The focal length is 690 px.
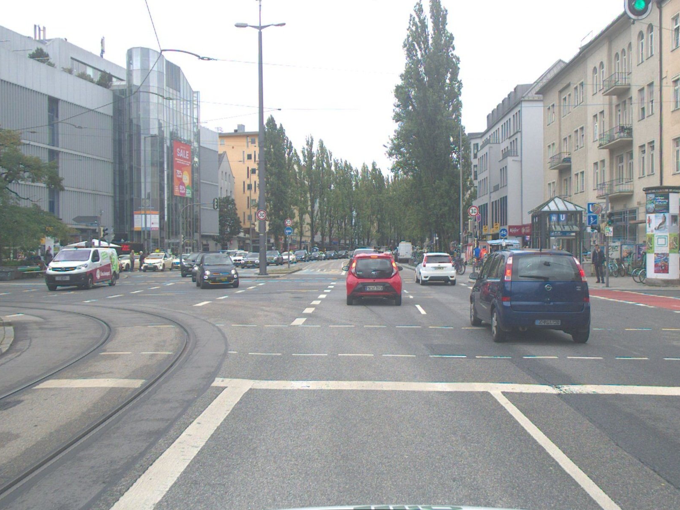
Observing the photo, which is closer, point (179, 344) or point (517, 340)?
point (179, 344)

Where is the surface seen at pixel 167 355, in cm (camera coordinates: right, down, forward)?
(-256, 143, 1036)

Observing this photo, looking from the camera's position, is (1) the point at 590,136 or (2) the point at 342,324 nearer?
(2) the point at 342,324

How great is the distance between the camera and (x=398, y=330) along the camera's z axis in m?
13.6

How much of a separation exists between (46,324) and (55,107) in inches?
2681

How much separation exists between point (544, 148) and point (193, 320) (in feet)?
215

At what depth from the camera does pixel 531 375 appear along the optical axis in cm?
872

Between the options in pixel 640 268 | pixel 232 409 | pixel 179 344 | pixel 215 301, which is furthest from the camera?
pixel 640 268

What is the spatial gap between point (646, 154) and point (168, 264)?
40.1 m

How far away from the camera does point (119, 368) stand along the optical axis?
9189 millimetres

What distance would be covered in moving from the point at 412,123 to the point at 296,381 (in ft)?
234

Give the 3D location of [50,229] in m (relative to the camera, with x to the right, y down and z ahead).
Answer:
(-21.97, -1.87, 53.24)

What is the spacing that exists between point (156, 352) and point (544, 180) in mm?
69739

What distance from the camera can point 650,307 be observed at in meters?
18.9

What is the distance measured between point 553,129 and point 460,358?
2583 inches

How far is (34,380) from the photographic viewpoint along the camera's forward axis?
8.54 m

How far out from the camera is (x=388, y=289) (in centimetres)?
1930

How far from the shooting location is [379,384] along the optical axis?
26.1 feet

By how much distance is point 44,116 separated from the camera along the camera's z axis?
73902 mm

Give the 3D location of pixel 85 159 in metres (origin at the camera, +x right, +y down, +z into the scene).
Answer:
(-29.38, -10.57, 80.74)

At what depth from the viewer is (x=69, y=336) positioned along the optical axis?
512 inches

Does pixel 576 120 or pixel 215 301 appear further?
pixel 576 120

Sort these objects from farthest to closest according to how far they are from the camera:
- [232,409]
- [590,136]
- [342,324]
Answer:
[590,136] > [342,324] > [232,409]
